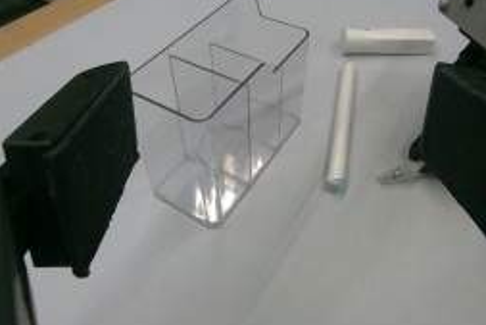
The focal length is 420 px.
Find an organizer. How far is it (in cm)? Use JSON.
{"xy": [218, 87], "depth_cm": 25.9}
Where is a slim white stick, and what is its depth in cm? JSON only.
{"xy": [340, 129], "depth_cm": 33.2}
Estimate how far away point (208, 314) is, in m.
0.240
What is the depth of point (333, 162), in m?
0.307
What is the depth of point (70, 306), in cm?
24.6
